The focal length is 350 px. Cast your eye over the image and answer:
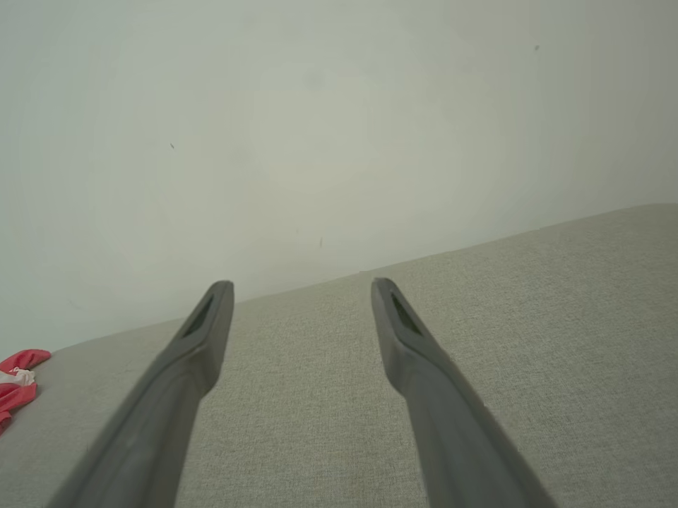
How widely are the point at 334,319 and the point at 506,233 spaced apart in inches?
15.04

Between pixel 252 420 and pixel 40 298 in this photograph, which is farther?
pixel 40 298

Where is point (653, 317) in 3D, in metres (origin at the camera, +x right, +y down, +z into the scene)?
(0.234, 0.048, 0.261)

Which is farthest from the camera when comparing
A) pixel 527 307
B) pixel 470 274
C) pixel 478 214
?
pixel 478 214

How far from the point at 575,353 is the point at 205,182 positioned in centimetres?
57.2

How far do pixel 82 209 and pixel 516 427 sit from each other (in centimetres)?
76.8

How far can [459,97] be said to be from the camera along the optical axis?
0.53 metres

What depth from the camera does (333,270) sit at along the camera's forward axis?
0.65 m

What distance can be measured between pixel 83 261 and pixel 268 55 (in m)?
0.55

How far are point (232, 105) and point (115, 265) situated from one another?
16.07 inches

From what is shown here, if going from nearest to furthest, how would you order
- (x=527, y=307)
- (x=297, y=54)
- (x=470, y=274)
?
(x=527, y=307) < (x=470, y=274) < (x=297, y=54)

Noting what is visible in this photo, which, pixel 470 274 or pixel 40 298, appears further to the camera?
pixel 40 298

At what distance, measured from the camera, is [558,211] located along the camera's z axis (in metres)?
0.58

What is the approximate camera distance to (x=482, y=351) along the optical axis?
0.901 feet

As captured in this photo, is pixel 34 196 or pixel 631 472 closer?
pixel 631 472

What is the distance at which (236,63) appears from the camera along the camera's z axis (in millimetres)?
534

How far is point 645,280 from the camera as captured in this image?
30.1 centimetres

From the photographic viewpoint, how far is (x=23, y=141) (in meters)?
0.60

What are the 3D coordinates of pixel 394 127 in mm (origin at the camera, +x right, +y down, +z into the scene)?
(85, -195, 554)

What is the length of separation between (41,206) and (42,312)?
271 millimetres

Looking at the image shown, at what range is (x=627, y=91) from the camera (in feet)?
1.70

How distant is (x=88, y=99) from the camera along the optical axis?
563 mm

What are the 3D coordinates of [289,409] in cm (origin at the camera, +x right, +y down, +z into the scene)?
(-4.0, 12.7, 27.1)
